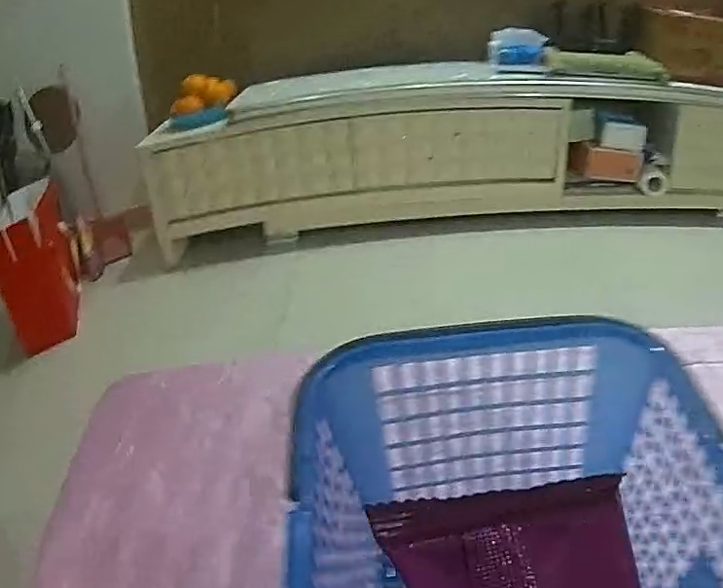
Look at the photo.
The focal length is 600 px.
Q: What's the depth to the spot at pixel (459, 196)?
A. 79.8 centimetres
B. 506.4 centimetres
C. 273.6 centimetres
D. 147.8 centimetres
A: D
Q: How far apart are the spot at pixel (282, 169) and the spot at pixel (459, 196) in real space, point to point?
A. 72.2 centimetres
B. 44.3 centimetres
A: B
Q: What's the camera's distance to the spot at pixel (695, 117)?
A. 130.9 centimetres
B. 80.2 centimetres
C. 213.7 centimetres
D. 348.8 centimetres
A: A
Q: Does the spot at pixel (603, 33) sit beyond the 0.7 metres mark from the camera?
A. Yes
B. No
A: A
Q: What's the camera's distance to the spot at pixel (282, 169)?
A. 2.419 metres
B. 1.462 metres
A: B
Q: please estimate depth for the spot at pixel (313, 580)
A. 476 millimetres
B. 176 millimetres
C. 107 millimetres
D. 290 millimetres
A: B
